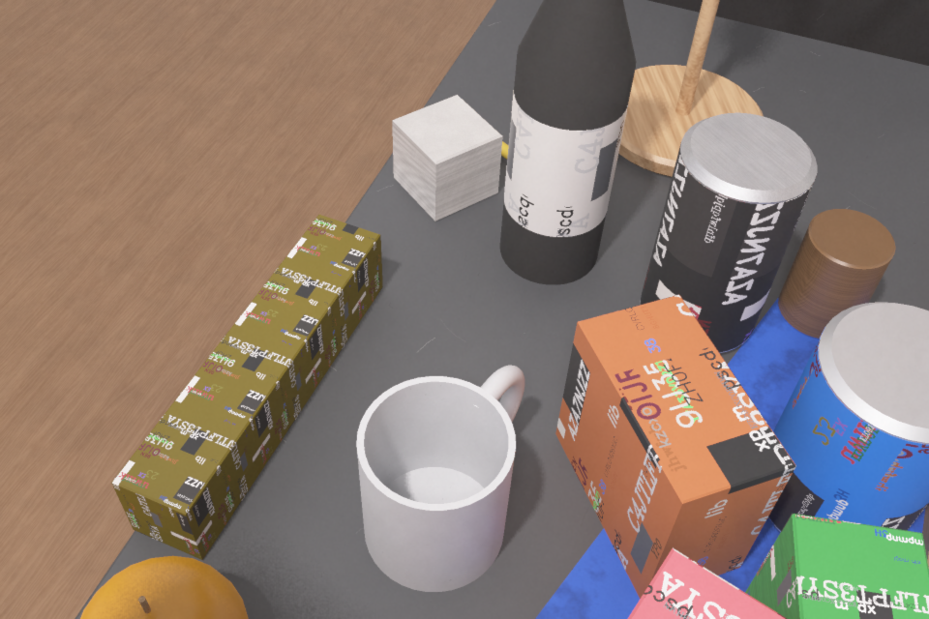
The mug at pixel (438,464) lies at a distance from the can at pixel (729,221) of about one hundred eighty-four millimetres.
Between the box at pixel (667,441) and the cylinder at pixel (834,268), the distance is one hundred eighty-one millimetres.
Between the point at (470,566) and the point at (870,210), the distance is three hundred sixty-nine millimetres.
